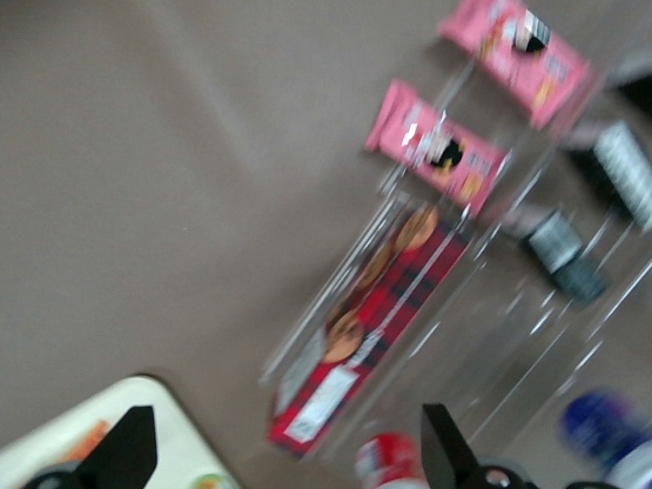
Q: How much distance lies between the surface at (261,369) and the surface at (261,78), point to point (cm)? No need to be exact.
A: 30
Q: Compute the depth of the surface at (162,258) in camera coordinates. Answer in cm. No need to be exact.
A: 47
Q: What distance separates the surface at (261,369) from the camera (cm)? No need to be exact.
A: 49
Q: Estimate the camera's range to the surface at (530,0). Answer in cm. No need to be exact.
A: 42
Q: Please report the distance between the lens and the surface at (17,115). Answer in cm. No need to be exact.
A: 45
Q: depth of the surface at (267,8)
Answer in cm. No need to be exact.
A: 43
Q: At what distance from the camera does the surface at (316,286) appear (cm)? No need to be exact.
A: 47
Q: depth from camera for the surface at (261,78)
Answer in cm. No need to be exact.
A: 44
